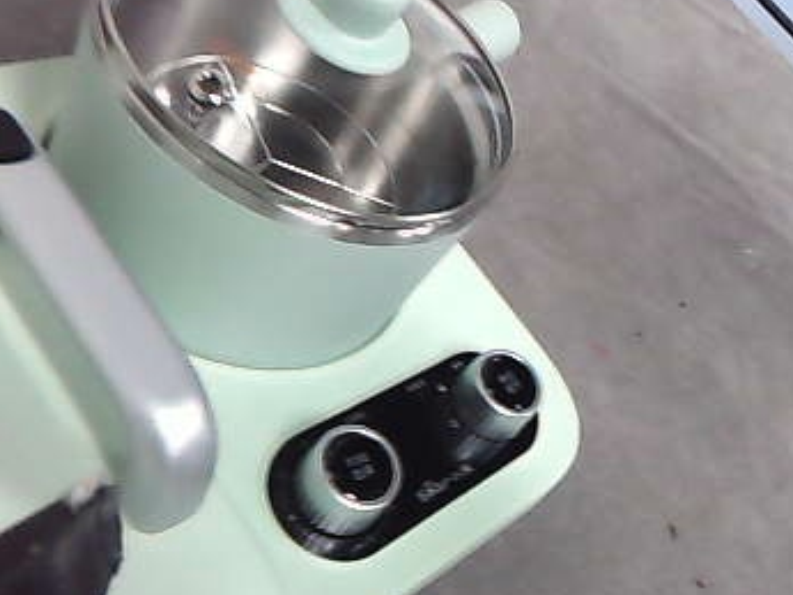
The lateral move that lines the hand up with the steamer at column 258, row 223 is 7.4 cm to the left.
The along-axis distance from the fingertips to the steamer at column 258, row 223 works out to 20.3 cm.
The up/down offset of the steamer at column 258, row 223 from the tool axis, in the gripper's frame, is 3.3 cm down.
